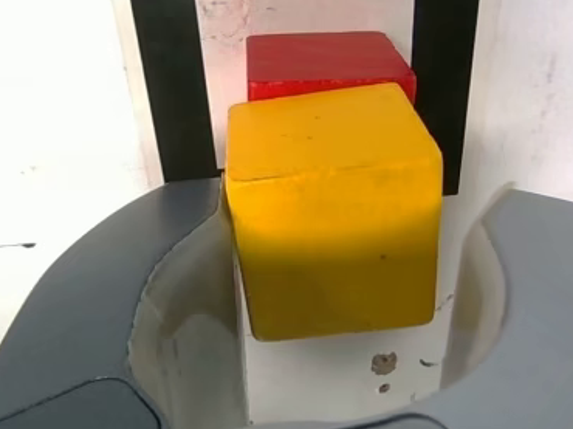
Estimate the actual length of the yellow cube at [332, 174].
(A) 33 millimetres
(B) 88 millimetres
(C) 144 millimetres
(D) 54 millimetres
(D)

The yellow cube at [332, 174] width?
(A) 25 millimetres
(B) 38 millimetres
(C) 16 millimetres
(B)

Based on this photo, what's the distance between the red cube at [287, 62] and the yellow cube at [332, 174]?
(A) 55 millimetres
(B) 102 millimetres
(C) 29 millimetres
(D) 190 millimetres
(A)

In terms of distance to the camera, which is greater: the yellow cube at [332, 174] or the red cube at [287, 62]?
(A) the yellow cube
(B) the red cube
(B)

